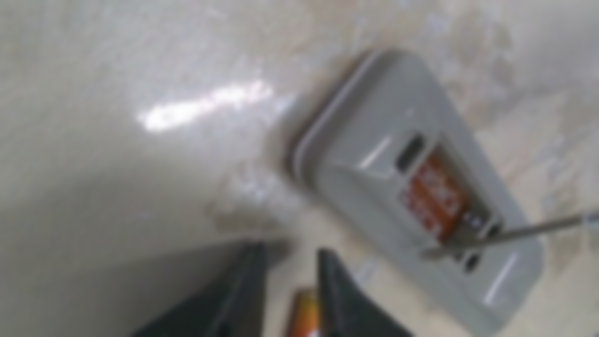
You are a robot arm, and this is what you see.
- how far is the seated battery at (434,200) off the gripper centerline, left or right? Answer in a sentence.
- Measured sideways from the fingers, the position of the seated battery at (434,200) is 4.5 centimetres right.
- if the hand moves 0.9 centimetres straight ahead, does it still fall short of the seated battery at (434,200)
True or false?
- True
